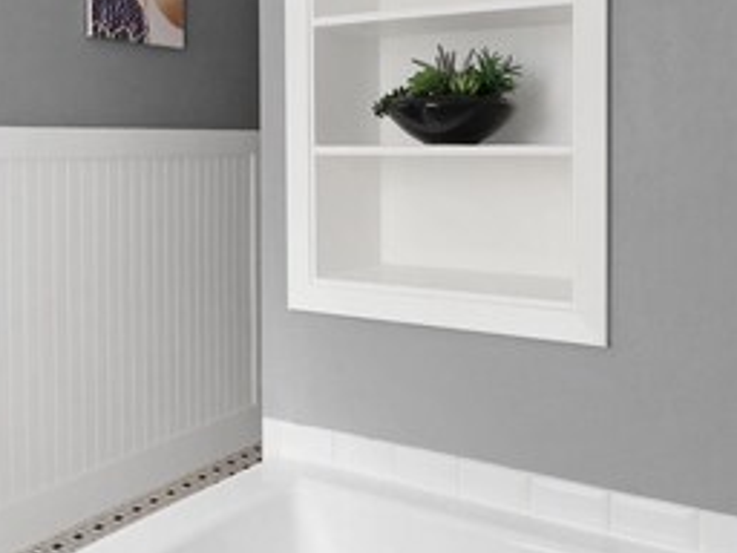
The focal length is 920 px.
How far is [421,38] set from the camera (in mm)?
1912

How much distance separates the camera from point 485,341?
5.45ft

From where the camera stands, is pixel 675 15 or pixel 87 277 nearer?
pixel 675 15

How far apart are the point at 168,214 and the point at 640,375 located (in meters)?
2.03

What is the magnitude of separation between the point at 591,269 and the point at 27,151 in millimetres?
1799

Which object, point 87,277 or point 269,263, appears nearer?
point 269,263

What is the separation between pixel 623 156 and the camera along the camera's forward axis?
4.81 ft

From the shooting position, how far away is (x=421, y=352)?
68.3 inches

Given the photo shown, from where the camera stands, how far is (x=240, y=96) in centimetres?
345

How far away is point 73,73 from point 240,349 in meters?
1.25

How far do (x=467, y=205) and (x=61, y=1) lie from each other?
1.55 metres

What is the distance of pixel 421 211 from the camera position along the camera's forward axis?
1.98 m

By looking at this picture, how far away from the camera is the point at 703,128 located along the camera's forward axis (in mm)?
1390

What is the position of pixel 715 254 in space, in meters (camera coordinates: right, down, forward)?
(0.53, -0.04, 1.41)

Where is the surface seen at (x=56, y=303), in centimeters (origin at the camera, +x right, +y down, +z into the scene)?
(-94, 7, 281)

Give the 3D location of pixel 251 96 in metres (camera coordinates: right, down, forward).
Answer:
(-0.45, -0.71, 3.50)

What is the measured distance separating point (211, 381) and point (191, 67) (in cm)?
114

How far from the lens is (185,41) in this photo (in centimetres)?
316

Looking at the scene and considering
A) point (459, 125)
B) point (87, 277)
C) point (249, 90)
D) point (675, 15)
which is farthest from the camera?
point (249, 90)

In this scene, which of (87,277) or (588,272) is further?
(87,277)

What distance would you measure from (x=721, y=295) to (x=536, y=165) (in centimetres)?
51

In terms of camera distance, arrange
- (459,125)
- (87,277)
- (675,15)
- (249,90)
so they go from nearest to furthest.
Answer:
1. (675,15)
2. (459,125)
3. (87,277)
4. (249,90)

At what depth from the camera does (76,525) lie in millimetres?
2937
